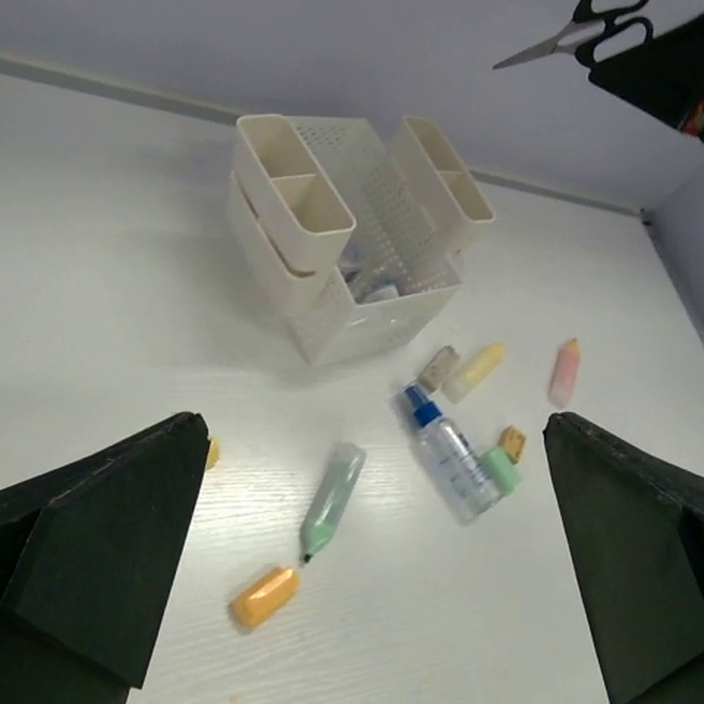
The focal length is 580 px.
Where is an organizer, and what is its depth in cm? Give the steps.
Location: (398, 238)
Edges: (267, 116), (408, 339)
Size in the image = sqrt((408 - 267)^2 + (339 - 116)^2) = 264 px
Real size: about 22.7 cm
Distance = focal length * real size / size in the image = 580 * 22.7 / 264 = 49.9 cm
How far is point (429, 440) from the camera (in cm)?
51.4
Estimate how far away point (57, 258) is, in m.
0.450
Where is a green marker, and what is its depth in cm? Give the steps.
Location: (345, 462)
Edges: (304, 561), (354, 444)
Size in the image = sqrt((354 - 304)^2 + (561 - 444)^2) = 127 px
Real size: about 10.4 cm
Distance = focal length * real size / size in the image = 580 * 10.4 / 127 = 47.5 cm
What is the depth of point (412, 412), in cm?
52.9
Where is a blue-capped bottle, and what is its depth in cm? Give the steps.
Location: (453, 462)
Edges: (405, 388), (483, 511)
Size in the image = sqrt((483 - 405)^2 + (511 - 388)^2) = 146 px
Real size: about 12.8 cm
Distance = focal length * real size / size in the image = 580 * 12.8 / 146 = 50.8 cm
